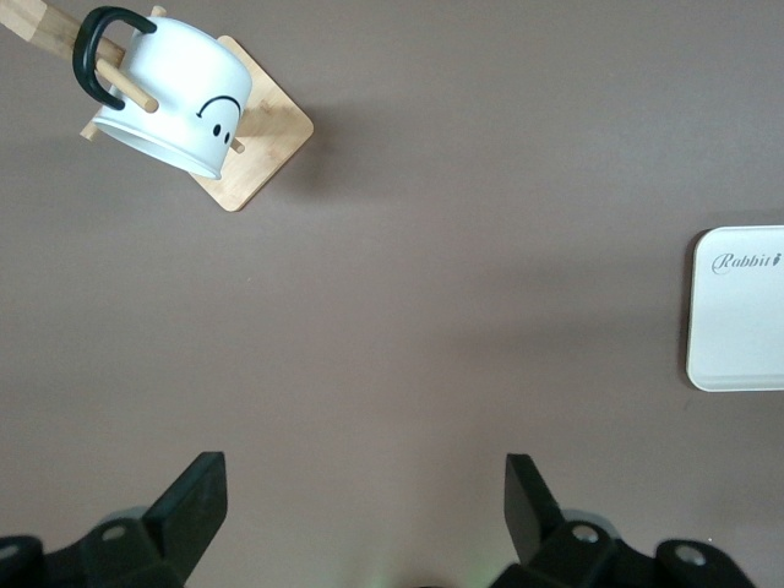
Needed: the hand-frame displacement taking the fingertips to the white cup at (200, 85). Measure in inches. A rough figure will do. left by 5, up by 8, forward by 7
